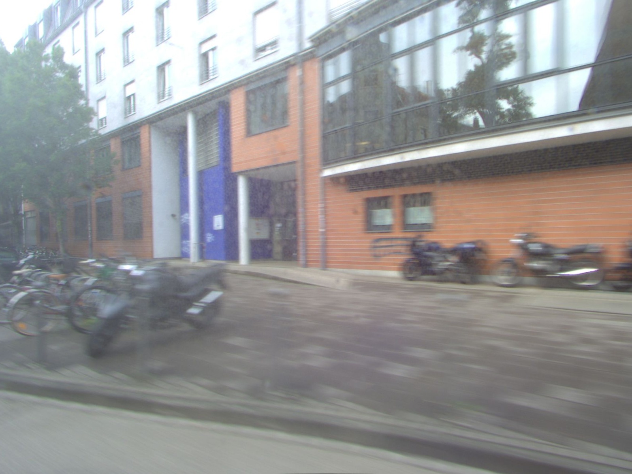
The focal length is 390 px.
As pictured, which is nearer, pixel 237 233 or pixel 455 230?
pixel 455 230

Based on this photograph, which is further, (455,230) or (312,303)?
(455,230)

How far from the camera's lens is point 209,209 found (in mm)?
18246

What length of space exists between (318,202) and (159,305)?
8.49m

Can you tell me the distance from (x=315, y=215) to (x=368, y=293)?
5015 mm

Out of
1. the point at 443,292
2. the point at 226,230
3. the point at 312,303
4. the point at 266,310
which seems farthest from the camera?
the point at 226,230

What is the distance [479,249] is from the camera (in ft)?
30.0

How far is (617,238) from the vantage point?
7975mm

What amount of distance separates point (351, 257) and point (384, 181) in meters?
2.51

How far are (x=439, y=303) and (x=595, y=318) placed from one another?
242cm

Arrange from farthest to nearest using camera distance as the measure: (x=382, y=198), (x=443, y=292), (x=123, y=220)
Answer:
(x=123, y=220)
(x=382, y=198)
(x=443, y=292)

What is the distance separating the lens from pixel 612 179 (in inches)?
316

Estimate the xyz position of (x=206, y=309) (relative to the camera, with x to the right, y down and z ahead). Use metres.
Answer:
(-1.71, 1.10, 6.08)

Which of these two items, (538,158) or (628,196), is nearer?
(628,196)

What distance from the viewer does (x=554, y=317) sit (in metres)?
5.97

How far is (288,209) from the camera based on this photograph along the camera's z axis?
18396 mm

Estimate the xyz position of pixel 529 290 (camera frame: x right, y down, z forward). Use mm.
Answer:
(4628, 1119, 8304)

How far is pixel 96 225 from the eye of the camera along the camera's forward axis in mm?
24909

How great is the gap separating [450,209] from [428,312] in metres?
4.38

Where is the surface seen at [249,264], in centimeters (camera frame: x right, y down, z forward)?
(-271, 107, 1583)

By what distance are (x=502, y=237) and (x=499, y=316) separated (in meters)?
3.84

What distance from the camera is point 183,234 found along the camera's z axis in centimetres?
2078

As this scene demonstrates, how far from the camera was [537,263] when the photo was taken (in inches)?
324
